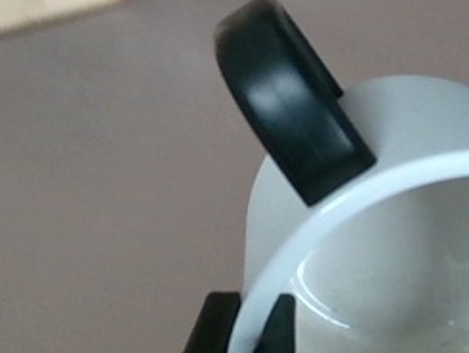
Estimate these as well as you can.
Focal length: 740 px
* **the black handle maximum length:** 4 cm.
* **the black handle distance from viewpoint:** 13 cm.
